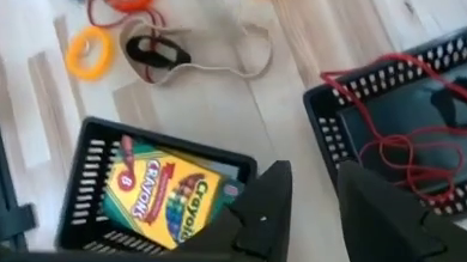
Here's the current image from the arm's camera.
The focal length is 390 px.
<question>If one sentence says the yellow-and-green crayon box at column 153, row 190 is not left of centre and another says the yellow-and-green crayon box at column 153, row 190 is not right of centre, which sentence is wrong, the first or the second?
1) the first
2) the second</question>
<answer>1</answer>
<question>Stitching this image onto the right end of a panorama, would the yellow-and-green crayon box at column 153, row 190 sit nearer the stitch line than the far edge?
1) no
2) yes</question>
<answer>2</answer>
